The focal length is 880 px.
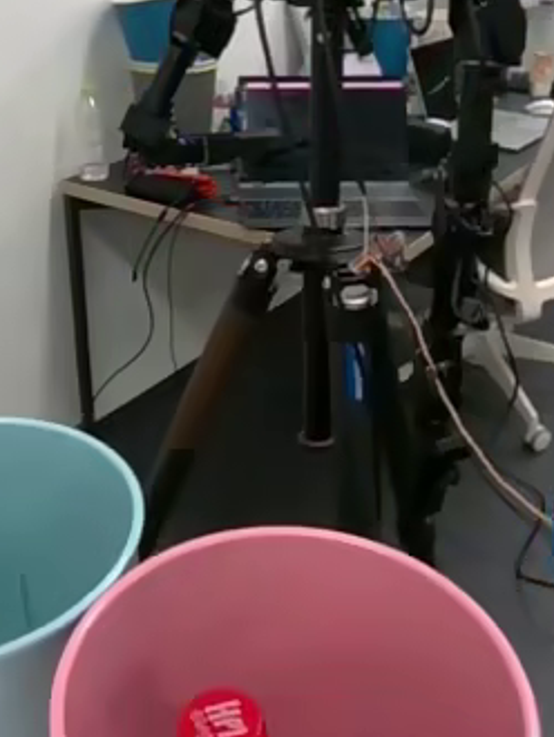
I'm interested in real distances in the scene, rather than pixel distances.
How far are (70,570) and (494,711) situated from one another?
0.778 feet

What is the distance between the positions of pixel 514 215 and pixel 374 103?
471mm

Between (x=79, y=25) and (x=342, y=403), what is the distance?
1.31 m

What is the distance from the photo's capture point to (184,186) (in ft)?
5.84

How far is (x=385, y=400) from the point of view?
86.4 centimetres

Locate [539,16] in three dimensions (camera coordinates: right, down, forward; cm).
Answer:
(107.3, -143.8, 351.1)

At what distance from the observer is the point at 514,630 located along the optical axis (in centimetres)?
176.2

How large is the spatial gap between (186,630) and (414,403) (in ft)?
1.80

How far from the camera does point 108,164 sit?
1966mm

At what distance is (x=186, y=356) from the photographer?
8.140 ft

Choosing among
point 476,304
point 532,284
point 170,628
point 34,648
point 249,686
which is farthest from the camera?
point 532,284

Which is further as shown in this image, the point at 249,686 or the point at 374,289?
the point at 374,289

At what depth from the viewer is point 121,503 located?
0.42 metres

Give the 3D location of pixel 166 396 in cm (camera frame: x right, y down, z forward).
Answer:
(-29.9, 7.1, 237.3)

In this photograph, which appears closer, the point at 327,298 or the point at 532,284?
the point at 327,298

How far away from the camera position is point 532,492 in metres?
2.14

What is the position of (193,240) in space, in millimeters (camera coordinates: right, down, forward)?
(-225, -347, 2331)

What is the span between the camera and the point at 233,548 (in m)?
0.38

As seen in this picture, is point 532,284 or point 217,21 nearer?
point 217,21

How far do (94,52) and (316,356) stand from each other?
1.22m

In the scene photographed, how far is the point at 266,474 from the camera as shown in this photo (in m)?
2.08

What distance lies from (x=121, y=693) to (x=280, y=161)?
906mm

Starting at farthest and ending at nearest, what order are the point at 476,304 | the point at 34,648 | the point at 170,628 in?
1. the point at 476,304
2. the point at 170,628
3. the point at 34,648
